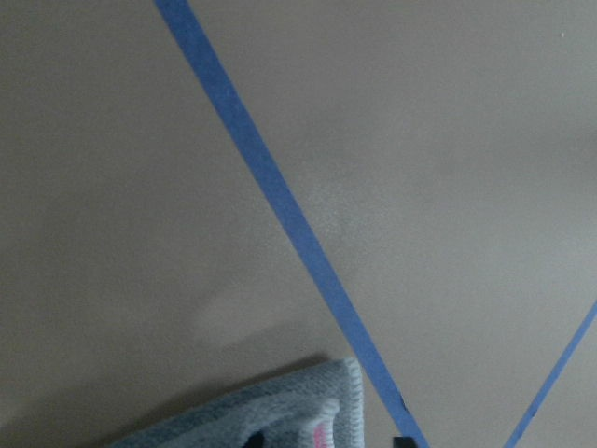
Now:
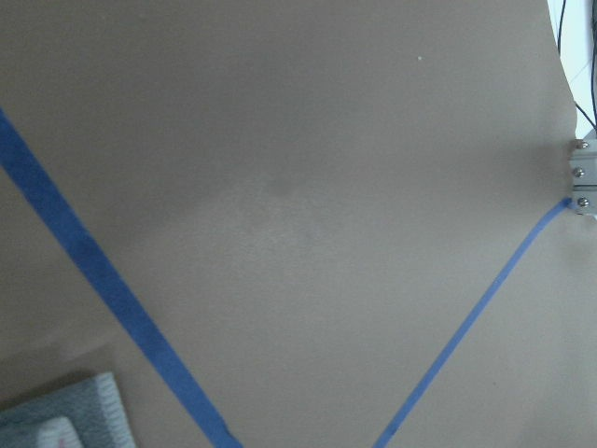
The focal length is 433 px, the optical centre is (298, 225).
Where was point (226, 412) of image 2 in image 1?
[402, 386]
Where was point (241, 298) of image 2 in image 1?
[415, 275]
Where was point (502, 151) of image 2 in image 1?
out of view
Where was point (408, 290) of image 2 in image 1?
[549, 271]
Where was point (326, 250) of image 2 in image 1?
[483, 229]
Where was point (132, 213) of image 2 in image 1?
[334, 191]
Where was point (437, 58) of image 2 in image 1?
[578, 33]
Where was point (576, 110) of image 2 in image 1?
out of view
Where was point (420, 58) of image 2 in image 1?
[563, 34]
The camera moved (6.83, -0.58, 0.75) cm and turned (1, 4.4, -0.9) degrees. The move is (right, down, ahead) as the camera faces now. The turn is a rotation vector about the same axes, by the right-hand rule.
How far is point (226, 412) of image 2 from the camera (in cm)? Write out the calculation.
In image 1: (402, 386)
Lens distortion: small
Without the rotation = (402, 386) rotated by (-1, -4.4, 0.9) degrees = (365, 393)
Parallax in x = 365 - 226 = 139 px
Pixels from centre = 365 - 298 = 67 px
Depth = (focal length * move right - pixels from centre * move ahead) / parallax = (433 * 6.83 - 67 * 0.75) / 139 = (2957.39 - 50.25) / 139 = 2907.14 / 139 = 20.9 cm
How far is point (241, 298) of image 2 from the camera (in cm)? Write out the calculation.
In image 1: (415, 275)
Lens distortion: small
Without the rotation = (415, 275) rotated by (-1, -4.4, 0.9) degrees = (379, 283)
Parallax in x = 379 - 241 = 138 px
Pixels from centre = 379 - 298 = 81 px
Depth = (focal length * move right - pixels from centre * move ahead) / parallax = (433 * 6.83 - 81 * 0.75) / 138 = (2957.39 - 60.75) / 138 = 2896.64 / 138 = 21.0 cm
